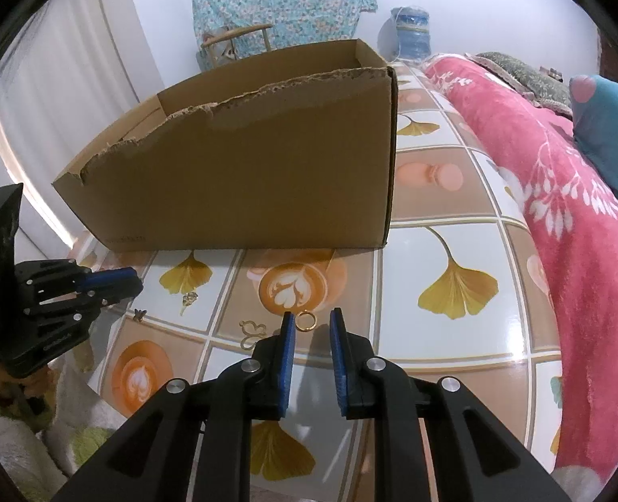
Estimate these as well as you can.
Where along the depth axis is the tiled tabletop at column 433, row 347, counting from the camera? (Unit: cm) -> Around 11.2 centimeters.
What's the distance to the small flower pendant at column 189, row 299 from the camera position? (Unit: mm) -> I'd say 161 millimeters.
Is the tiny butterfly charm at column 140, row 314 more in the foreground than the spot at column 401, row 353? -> No.
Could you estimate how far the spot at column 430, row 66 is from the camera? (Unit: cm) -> The camera is 44.1 centimeters from the spot at column 430, row 66.
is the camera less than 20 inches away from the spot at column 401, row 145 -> Yes.
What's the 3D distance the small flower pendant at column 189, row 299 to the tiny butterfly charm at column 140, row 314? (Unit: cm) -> Straight line: 5.2 centimeters.
